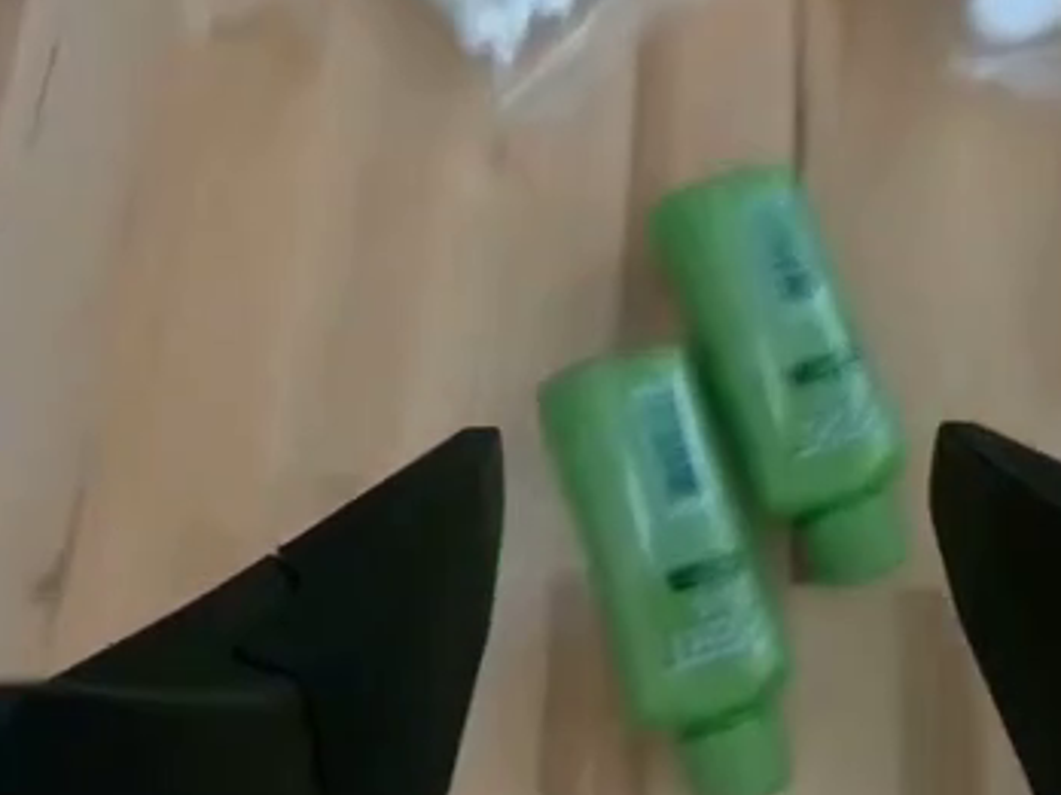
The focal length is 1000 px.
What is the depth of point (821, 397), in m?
0.22
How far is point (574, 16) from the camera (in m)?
0.28
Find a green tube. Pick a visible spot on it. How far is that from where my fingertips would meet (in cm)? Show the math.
Where the fingertips would meet: pixel (740, 482), depth ~ 10.9 cm
Green tube: pixel (644, 482), depth ~ 21.8 cm
Forward = object depth - fingertip depth = 21.8 - 10.9 = 10.9 cm
Right of the fingertips ~ -1.0 cm
Down from the fingertips ~ 1.9 cm
Total distance = sqrt(forward**2 + right**2 + down**2) = sqrt(10.9**2 + (-1.0)**2 + 1.9**2) = 11.1 cm
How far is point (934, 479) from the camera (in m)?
0.11
